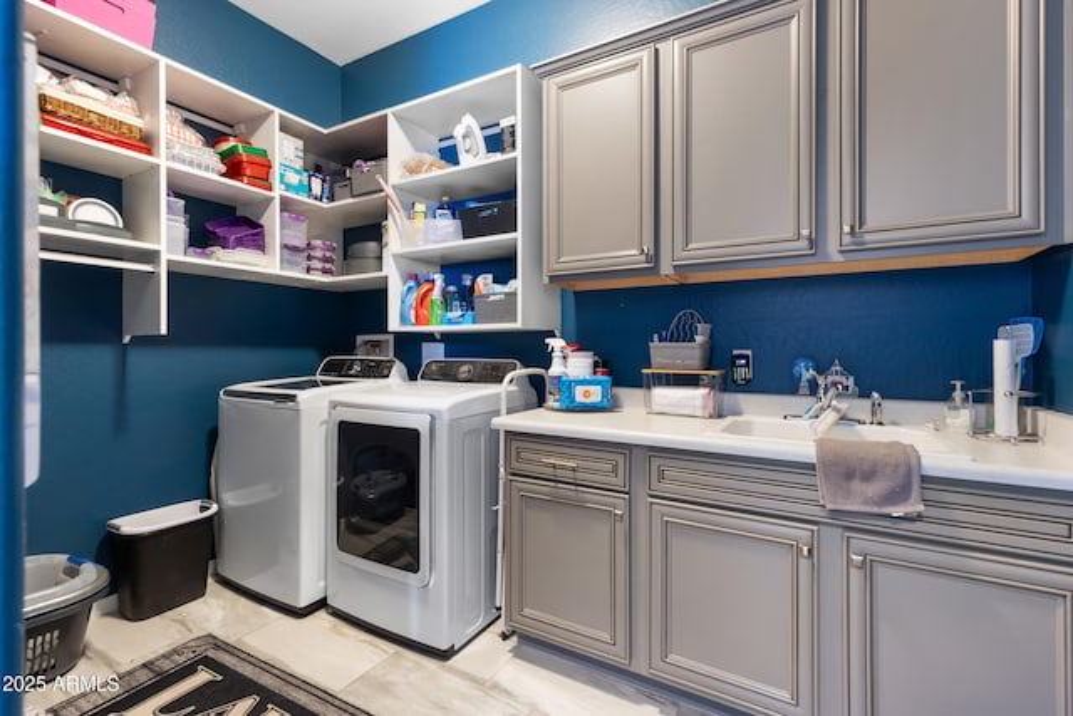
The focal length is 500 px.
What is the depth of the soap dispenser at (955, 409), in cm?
160.6
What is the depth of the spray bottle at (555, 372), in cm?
216.3
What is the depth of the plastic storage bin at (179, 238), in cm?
221.7
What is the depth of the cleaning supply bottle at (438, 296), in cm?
257.6
